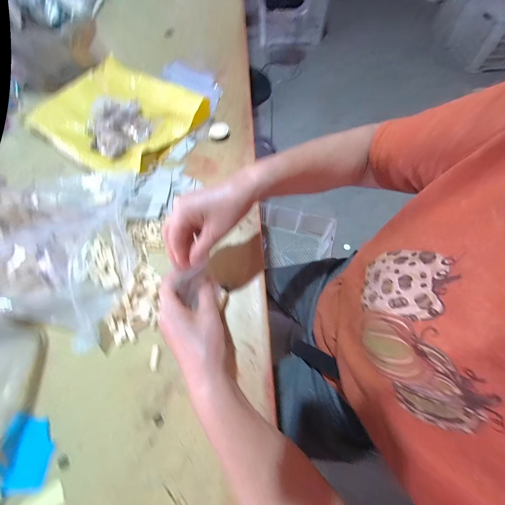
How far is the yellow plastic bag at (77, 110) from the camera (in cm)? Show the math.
Opposite edges: (26, 123), (209, 109)
Physical size ≈ 41.7 cm
Size in the image = √((209 − 26)² + (123 − 109)²) = 184 px
Focal length ≈ 210 px
Distance from the camera = focal length × physical size ÷ size in the image = 210 × 41.7 ÷ 184 = 47.6 cm
